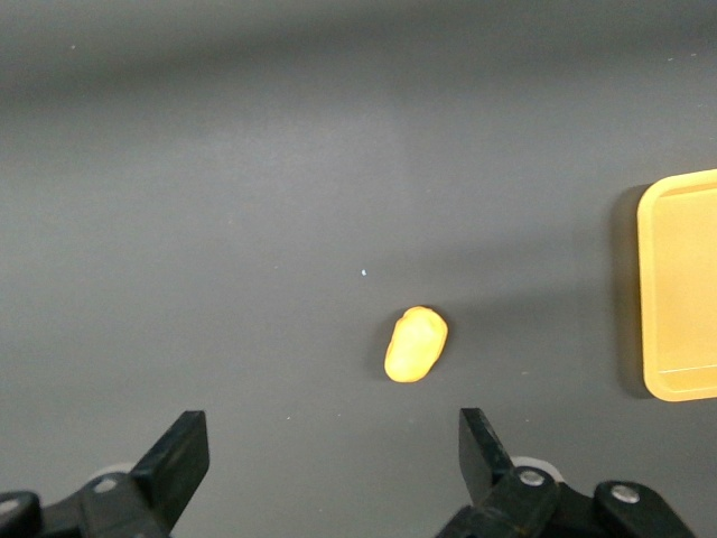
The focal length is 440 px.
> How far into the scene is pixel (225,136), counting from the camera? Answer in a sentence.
That's 498 millimeters.
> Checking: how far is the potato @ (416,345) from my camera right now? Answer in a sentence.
The potato @ (416,345) sits about 491 millimeters away.
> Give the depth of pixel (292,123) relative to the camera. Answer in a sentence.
The camera is 492 millimeters from pixel (292,123).
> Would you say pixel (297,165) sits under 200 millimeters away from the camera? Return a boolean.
false
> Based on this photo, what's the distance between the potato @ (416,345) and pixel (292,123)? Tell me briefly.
About 288 millimeters, straight-line.
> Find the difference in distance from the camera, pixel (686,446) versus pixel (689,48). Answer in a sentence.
I'd say 87 millimeters.
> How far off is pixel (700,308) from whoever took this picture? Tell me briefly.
Roughly 507 millimeters from the viewpoint.
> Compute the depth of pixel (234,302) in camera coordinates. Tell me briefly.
Estimated at 538 millimeters.
